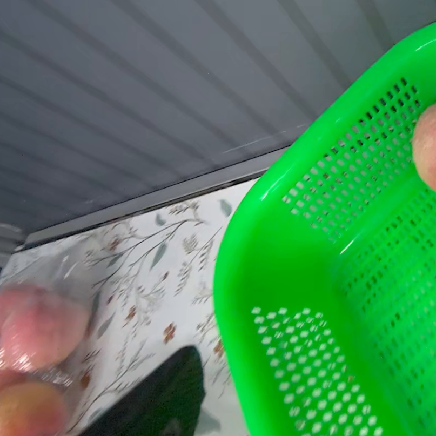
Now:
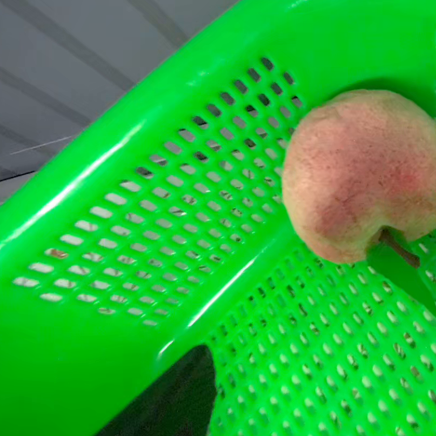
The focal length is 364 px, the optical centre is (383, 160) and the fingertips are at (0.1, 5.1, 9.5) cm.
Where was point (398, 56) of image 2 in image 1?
out of view
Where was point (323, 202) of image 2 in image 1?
out of view
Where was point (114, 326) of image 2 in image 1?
[313, 237]
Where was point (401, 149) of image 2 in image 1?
out of view
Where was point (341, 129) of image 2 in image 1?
out of view
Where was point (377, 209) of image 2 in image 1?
out of view
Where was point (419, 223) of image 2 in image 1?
out of view
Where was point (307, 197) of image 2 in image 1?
[431, 151]
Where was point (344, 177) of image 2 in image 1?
out of view
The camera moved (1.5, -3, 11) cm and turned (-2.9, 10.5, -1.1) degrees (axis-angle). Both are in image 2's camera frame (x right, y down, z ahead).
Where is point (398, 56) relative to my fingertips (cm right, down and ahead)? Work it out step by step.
Match in image 1: out of view, so can't triangulate
Estimated depth ≈ 15.2 cm
Right of the camera ≈ 0.6 cm
Down from the camera ≈ -4.1 cm
Offset = (right, down, depth) − fingertips = (0.6, -4.1, 15.2) − (0.1, 5.1, 9.5) = (0.5, -9.2, 5.7) cm
Between the fingers? no
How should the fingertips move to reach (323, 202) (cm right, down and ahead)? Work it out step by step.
Match in image 1: out of view, so can't triangulate
Estimated depth ≈ 13.0 cm
Right of the camera = (x − centre x) × depth ÷ focal length = (323 − 383) × 13.0 ÷ 364 = -2.1 cm
Down from the camera = (y − centre y) × depth ÷ focal length = (202 − 160) × 13.0 ÷ 364 = 1.5 cm
Offset = (right, down, depth) − fingertips = (-2.1, 1.5, 13.0) − (0.1, 5.1, 9.5) = (-2.2, -3.6, 3.5) cm
Between the fingers? no
